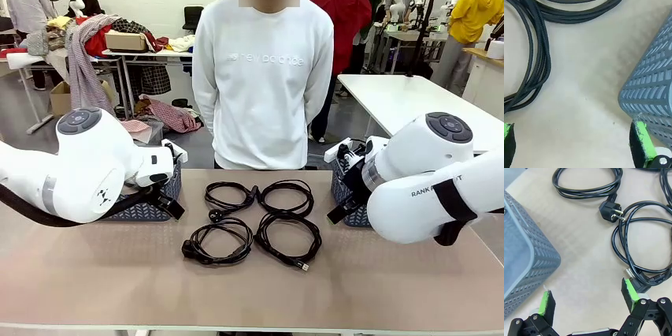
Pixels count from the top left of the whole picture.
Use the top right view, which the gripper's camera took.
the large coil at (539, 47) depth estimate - 22.8 centimetres
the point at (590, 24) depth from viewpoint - 26.7 centimetres
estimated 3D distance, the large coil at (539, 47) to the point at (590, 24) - 7.7 centimetres
